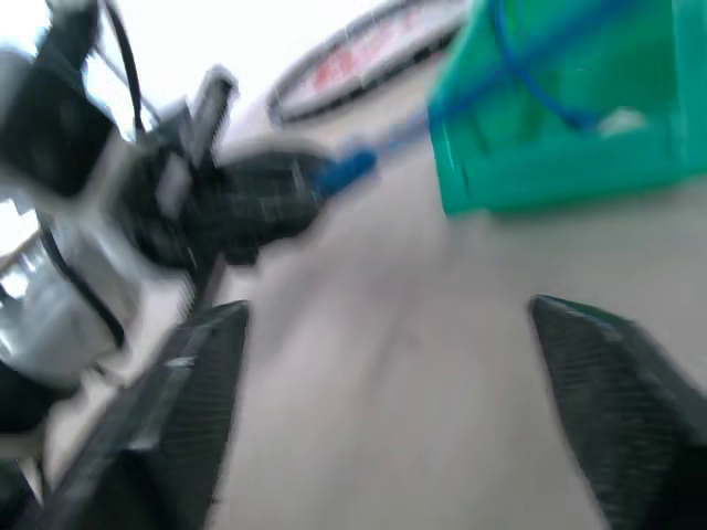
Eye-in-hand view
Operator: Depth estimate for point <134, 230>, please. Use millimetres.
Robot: 177 mm.
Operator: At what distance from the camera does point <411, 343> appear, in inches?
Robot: 8.5 in.
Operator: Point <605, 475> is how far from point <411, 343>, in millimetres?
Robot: 144 mm.
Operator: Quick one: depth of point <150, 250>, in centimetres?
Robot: 17.8 cm.
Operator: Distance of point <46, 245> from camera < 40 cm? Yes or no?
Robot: Yes.
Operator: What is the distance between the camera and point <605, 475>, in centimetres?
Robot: 7.2 cm.
